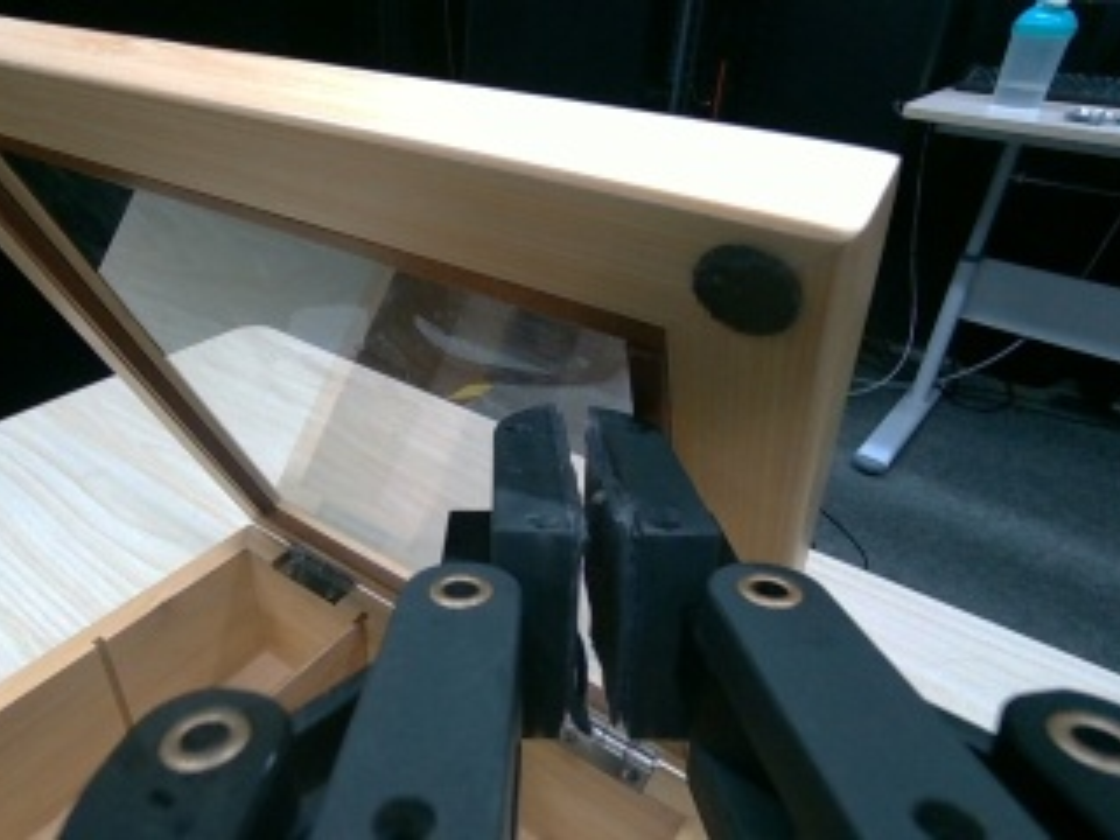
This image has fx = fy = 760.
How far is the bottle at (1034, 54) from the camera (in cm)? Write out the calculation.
True size ≈ 9.0 cm
Opposite edges: (1009, 42), (1060, 66)
Size in pixels = √((1060 - 1009)² + (66 - 42)²) = 56 px
Distance from the camera = focal length · true size / size in pixels = 760 · 9.0 / 56 = 122.1 cm
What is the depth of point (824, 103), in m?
1.85
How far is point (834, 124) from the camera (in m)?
1.86
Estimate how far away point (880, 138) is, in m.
1.81
